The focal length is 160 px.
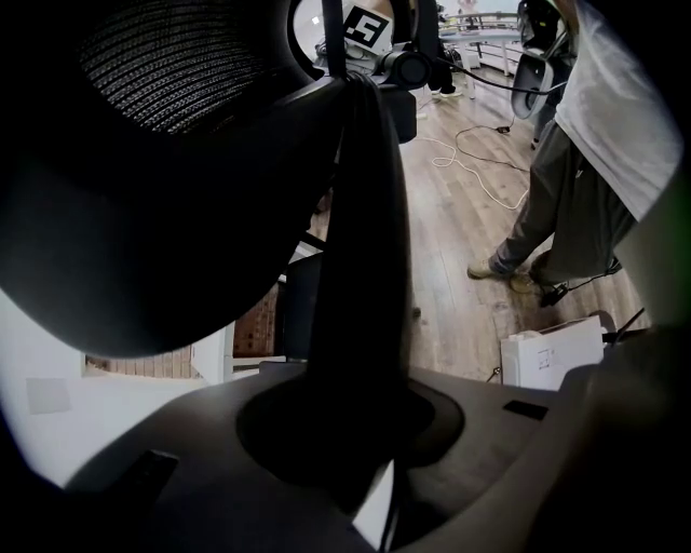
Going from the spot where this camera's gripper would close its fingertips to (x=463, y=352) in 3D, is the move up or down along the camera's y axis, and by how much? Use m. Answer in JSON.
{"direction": "down", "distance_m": 0.387}

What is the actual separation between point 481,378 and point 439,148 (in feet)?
6.545

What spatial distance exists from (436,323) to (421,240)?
60.5cm

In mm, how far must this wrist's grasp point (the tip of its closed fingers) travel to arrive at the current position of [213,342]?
889

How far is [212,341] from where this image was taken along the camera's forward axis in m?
0.641

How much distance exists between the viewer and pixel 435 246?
1062 millimetres

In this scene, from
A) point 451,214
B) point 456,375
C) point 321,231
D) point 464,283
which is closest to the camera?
point 456,375

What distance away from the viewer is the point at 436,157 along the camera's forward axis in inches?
49.57

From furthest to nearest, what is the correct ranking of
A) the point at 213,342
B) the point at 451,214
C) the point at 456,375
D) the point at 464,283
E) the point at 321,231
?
1. the point at 321,231
2. the point at 451,214
3. the point at 464,283
4. the point at 456,375
5. the point at 213,342

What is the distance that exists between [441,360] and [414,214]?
3.590 ft

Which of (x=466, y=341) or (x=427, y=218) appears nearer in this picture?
(x=466, y=341)

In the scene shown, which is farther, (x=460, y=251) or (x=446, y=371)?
(x=460, y=251)

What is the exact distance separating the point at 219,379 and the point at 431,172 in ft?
6.932

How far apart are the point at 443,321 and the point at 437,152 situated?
5.253 feet

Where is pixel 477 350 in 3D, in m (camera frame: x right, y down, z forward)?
(0.756, 0.421, 0.740)

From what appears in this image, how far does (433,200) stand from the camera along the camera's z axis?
3.831 feet

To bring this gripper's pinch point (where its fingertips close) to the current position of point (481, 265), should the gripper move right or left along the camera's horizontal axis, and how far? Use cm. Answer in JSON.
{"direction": "right", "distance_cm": 82.0}

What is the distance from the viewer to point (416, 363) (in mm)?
912

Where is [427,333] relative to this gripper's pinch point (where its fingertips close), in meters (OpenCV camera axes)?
(0.500, 0.299, 0.826)

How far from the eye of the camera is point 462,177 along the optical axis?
1.070m

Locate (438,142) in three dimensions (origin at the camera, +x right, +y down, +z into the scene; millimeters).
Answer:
(984, -1446, 1293)

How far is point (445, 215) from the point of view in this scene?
1.080 m

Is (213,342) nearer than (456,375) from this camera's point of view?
Yes

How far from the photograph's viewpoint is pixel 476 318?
0.797 m

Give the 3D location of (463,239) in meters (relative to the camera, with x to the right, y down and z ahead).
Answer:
(0.807, -0.264, 0.964)

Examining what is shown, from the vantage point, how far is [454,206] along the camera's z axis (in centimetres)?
105.7

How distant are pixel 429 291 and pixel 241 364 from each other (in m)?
1.191
